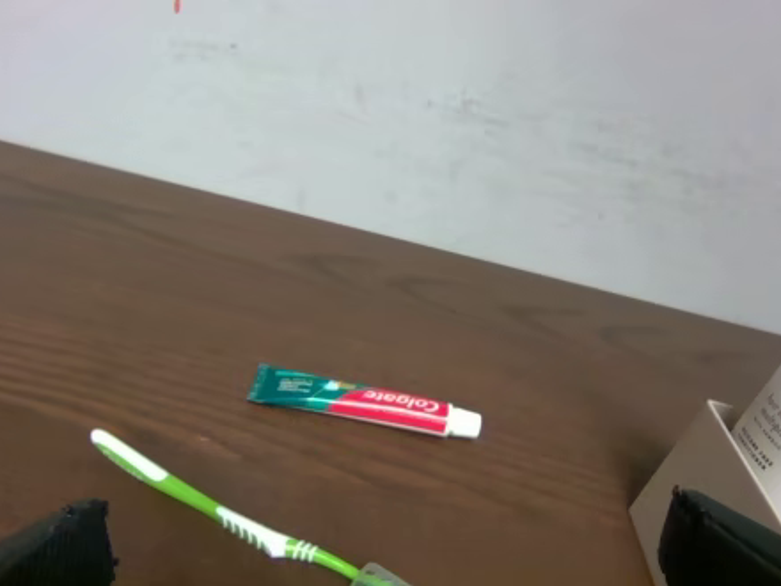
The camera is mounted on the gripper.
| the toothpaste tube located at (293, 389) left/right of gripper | Left. |
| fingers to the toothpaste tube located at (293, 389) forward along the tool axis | 23.5 cm. |
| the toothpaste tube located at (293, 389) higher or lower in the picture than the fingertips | Higher. |
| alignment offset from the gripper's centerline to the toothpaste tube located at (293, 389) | Left by 5.1 cm; down by 12.6 cm. |
